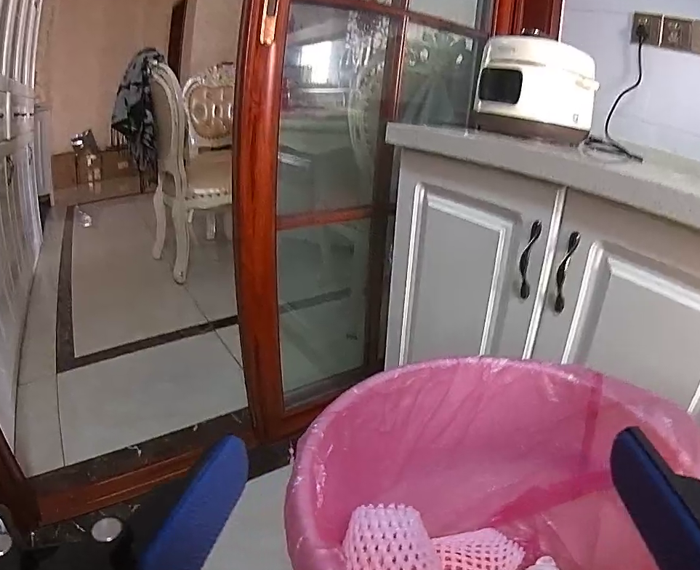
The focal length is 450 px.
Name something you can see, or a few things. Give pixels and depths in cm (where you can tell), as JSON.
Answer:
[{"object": "red-framed glass door", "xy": [330, 137]}, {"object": "pink bag", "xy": [468, 406], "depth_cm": 32.3}, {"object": "rice cooker", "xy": [537, 89], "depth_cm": 78.6}]

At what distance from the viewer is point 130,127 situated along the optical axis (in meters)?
1.85

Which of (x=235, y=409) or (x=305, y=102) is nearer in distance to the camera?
(x=305, y=102)

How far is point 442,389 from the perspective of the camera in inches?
12.40

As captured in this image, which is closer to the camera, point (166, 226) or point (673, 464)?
point (673, 464)

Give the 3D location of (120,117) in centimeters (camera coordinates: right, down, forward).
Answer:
(-112.1, -78.9, 183.6)

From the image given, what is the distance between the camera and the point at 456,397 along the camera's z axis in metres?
0.32

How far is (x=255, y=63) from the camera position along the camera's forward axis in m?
0.77

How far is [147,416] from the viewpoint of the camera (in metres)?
1.22

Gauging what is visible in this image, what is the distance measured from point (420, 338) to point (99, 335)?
1.38m

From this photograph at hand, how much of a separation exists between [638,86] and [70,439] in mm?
1845

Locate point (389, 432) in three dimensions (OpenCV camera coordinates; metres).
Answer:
(0.026, 0.103, 0.305)

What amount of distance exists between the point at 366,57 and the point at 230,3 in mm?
3804

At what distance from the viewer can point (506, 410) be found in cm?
31.9

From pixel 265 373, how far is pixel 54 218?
11.016 feet

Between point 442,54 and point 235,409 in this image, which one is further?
point 235,409

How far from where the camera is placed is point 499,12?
1041mm

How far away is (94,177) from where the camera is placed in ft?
14.19
